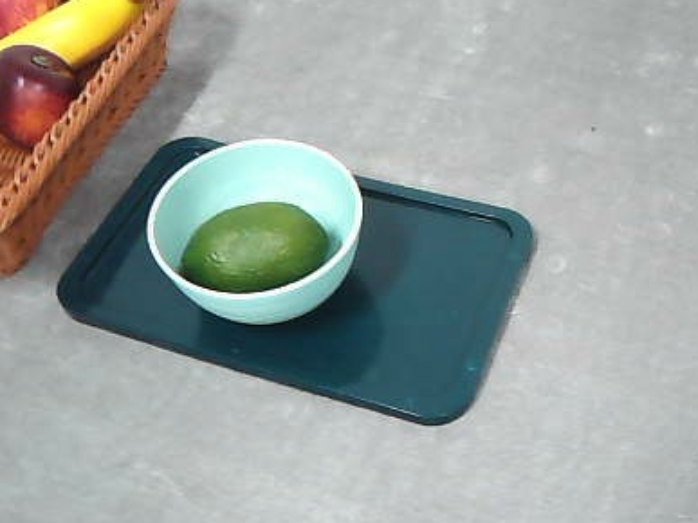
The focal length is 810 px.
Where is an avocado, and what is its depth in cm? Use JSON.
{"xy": [253, 249], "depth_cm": 44.5}
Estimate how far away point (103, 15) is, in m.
0.556
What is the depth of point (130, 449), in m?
0.446
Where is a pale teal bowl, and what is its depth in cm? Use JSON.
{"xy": [336, 201], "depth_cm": 47.4}
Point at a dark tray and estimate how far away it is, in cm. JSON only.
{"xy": [426, 321], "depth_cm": 48.0}
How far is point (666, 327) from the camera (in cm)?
47.3
